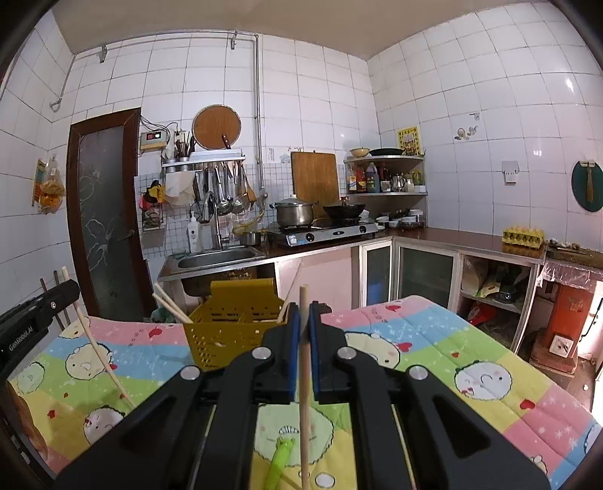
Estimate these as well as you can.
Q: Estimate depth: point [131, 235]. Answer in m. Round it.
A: 1.3
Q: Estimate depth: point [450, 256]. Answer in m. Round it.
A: 1.2
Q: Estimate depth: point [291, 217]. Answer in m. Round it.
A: 1.4
